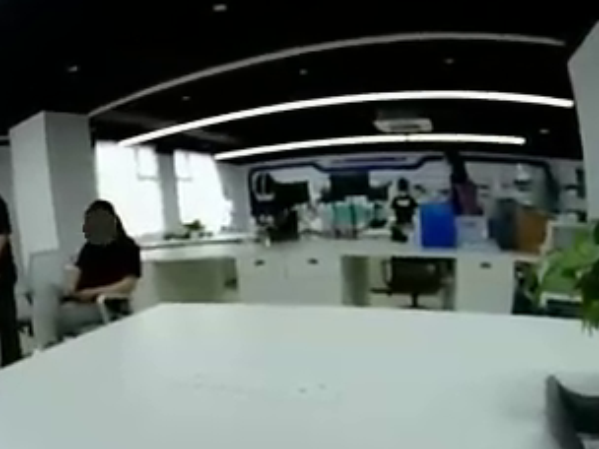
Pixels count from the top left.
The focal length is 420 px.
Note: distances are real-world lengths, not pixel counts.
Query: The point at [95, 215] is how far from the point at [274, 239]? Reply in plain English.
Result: Straight-line distance, the point at [274, 239] to the point at [95, 215]: 1.55 metres.
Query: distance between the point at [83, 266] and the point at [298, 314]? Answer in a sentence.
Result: The point at [83, 266] and the point at [298, 314] sit about 1.44 metres from each other.
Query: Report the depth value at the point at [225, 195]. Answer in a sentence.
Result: The point at [225, 195] is at a depth of 4.99 metres.
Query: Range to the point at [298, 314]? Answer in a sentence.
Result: From where the picture was taken, the point at [298, 314] is about 1.10 metres away.
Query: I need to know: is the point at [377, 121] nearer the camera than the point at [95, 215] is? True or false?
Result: false
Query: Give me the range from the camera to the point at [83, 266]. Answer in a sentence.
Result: The range from the camera to the point at [83, 266] is 1.99 metres.
